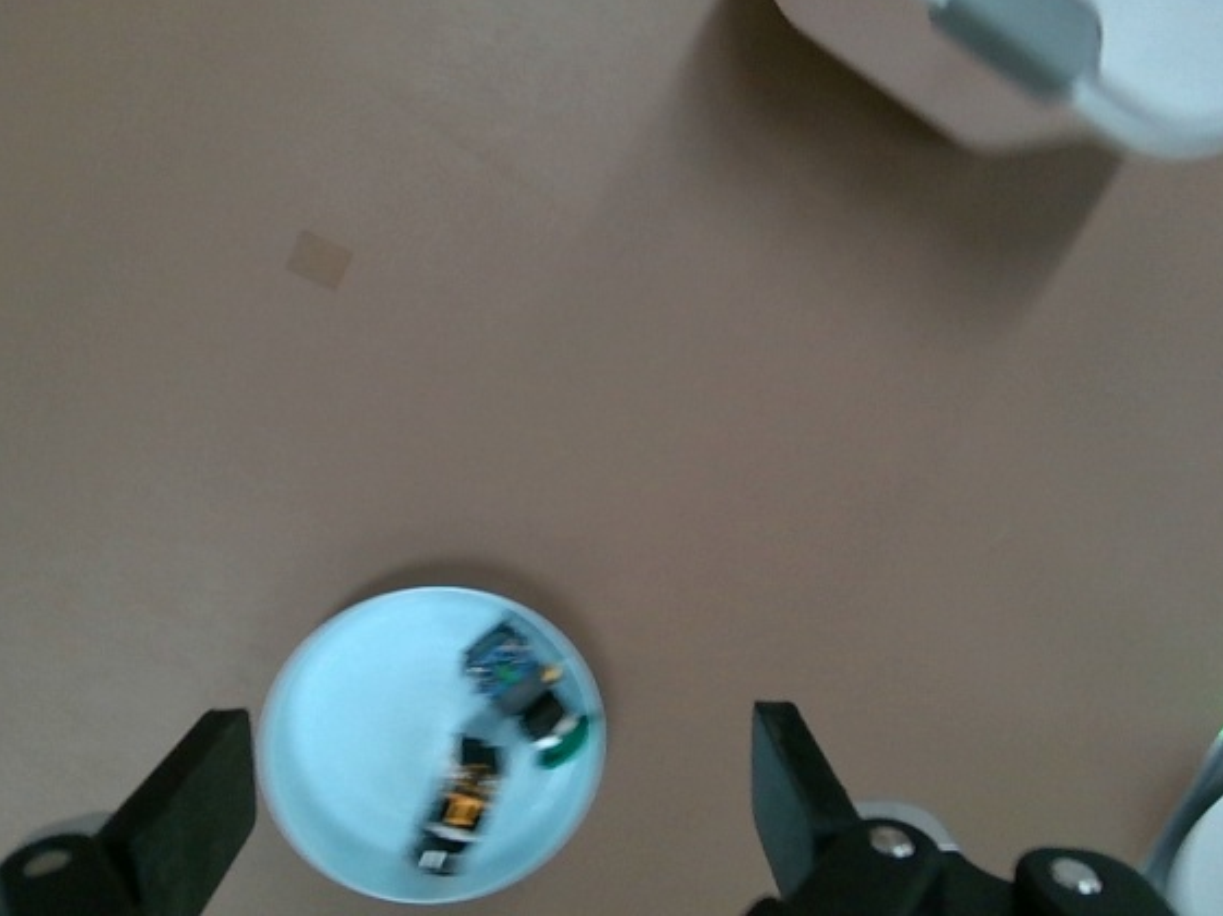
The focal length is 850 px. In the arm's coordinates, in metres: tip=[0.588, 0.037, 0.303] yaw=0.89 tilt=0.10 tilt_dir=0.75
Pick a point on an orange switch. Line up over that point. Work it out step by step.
Orange switch: at (461, 810)
Going straight down, the gripper lands at: (490, 459)
Error right in the image ≈ -0.022 m
Error up in the image ≈ -0.186 m
Image right, in the arm's axes = (cos(yaw), sin(yaw)) = (cos(0.89), sin(0.89)) = (0.629, 0.777)
Image up, in the arm's axes = (-sin(yaw), cos(yaw)) = (-0.777, 0.629)
Move = error right × image right + error up × image up = -0.022 × (0.629, 0.777) + (-0.186) × (-0.777, 0.629) = (0.131, -0.134) m
New position = tip + move = (0.588, 0.037) + (0.131, -0.134) = (0.719, -0.097) m
Distance to move = √(0.131² + (-0.134)²) = 0.187 m
Lined up before the move (within 0.02 m)? 0.187 ≥ 0.02, so no
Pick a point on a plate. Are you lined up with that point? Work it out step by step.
Plate: at (347, 742)
Going straight down, the gripper lands at: (490, 459)
Error right in the image ≈ -0.085 m
Error up in the image ≈ -0.159 m
Image right, in the arm's axes = (cos(yaw), sin(yaw)) = (cos(0.89), sin(0.89)) = (0.629, 0.777)
Image up, in the arm's axes = (-sin(yaw), cos(yaw)) = (-0.777, 0.629)
Move = error right × image right + error up × image up = -0.085 × (0.629, 0.777) + (-0.159) × (-0.777, 0.629) = (0.070, -0.166) m
New position = tip + move = (0.588, 0.037) + (0.070, -0.166) = (0.658, -0.129) m
Distance to move = √(0.070² + (-0.166)²) = 0.180 m
Lined up (within 0.02 m)? 0.180 ≥ 0.02, so no
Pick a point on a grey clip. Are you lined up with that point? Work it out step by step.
Grey clip: at (1023, 18)
Going straight down, the gripper lands at: (490, 459)
Error right in the image ≈ 0.208 m
Error up in the image ≈ 0.189 m
Image right, in the arm's axes = (cos(yaw), sin(yaw)) = (cos(0.89), sin(0.89)) = (0.629, 0.777)
Image up, in the arm's axes = (-sin(yaw), cos(yaw)) = (-0.777, 0.629)
Move = error right × image right + error up × image up = 0.208 × (0.629, 0.777) + 0.189 × (-0.777, 0.629) = (-0.016, 0.280) m
New position = tip + move = (0.588, 0.037) + (-0.016, 0.280) = (0.572, 0.317) m
Distance to move = √((-0.016)² + 0.280²) = 0.280 m
Lined up (within 0.02 m)? 0.280 ≥ 0.02, so no
